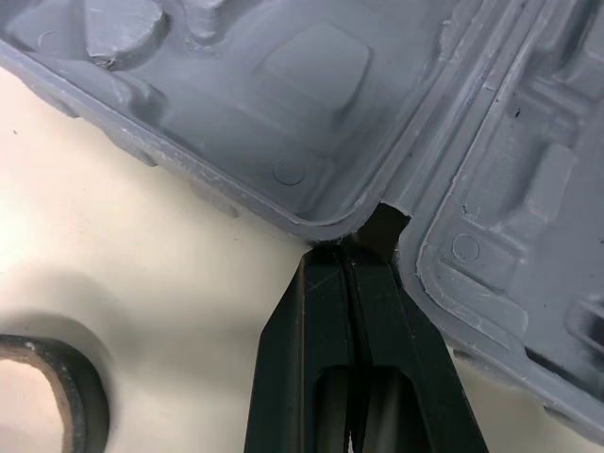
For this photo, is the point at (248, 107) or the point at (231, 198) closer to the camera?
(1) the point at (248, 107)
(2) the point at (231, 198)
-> 2
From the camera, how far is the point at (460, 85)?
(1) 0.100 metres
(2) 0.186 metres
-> 1
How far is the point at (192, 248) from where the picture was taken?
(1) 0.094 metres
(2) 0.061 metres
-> 1
